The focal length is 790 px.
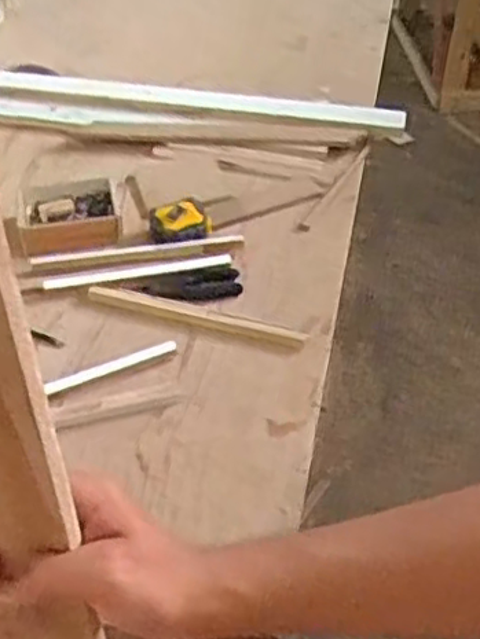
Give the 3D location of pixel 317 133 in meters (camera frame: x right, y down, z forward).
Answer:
(0.123, -0.297, 1.274)

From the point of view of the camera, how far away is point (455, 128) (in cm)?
257.9

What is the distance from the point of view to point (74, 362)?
3.125 feet

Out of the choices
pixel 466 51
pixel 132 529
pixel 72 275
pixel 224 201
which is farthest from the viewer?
pixel 466 51

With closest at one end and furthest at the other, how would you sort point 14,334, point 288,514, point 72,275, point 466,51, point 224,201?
point 14,334 < point 288,514 < point 72,275 < point 224,201 < point 466,51

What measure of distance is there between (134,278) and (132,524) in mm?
668

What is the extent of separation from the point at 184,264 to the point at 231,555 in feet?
2.225

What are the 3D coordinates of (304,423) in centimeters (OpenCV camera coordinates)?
(7.1, 11.6, 88.2)

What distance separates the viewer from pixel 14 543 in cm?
37.1

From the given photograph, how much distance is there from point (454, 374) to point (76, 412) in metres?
1.177

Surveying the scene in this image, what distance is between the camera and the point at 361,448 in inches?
71.74

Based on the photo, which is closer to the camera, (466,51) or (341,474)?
(341,474)

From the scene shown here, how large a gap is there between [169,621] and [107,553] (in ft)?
0.156

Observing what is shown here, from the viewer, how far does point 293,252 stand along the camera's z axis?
3.546 feet

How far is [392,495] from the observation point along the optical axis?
1822 millimetres

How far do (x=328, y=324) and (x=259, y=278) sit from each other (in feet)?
0.390

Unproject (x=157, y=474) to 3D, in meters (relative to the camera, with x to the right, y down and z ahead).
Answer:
(-0.088, 0.165, 0.833)

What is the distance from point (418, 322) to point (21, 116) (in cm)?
107.7

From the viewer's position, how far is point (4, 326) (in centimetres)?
27.2

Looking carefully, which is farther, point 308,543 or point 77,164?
point 77,164

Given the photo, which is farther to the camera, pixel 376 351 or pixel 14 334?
pixel 376 351

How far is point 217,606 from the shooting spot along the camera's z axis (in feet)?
1.237

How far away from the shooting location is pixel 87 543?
1.199ft
